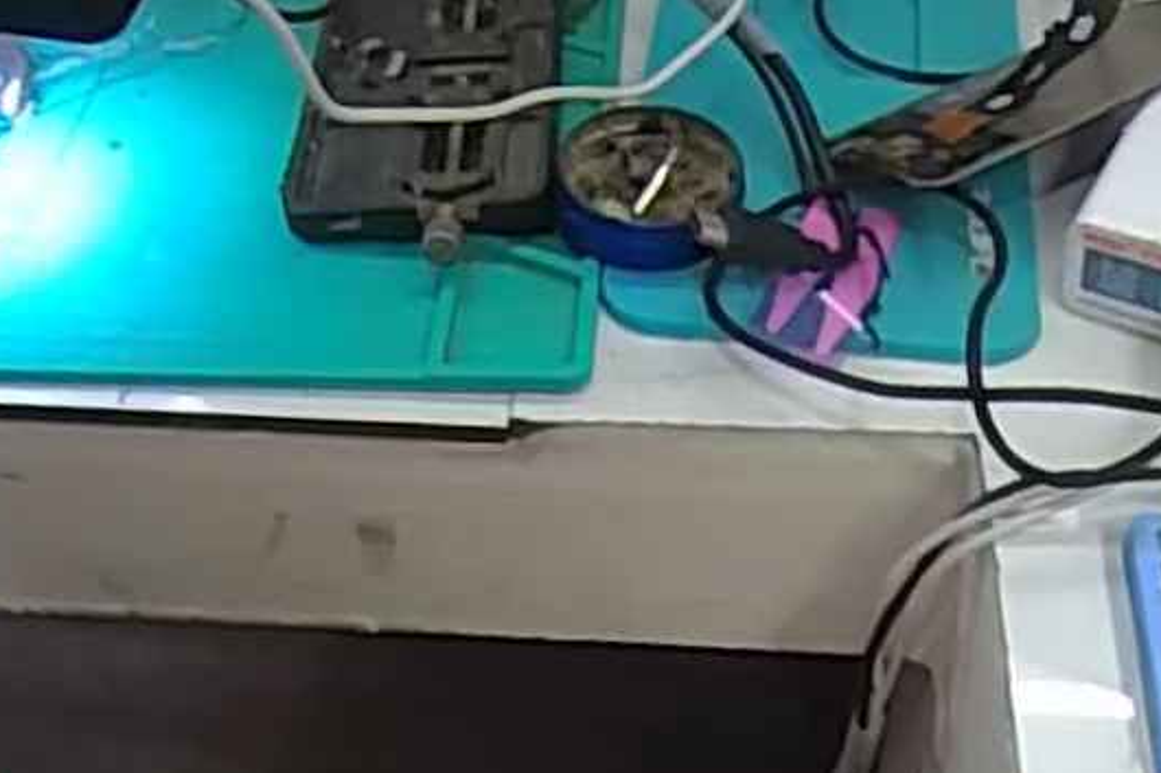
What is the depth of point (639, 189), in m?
0.517
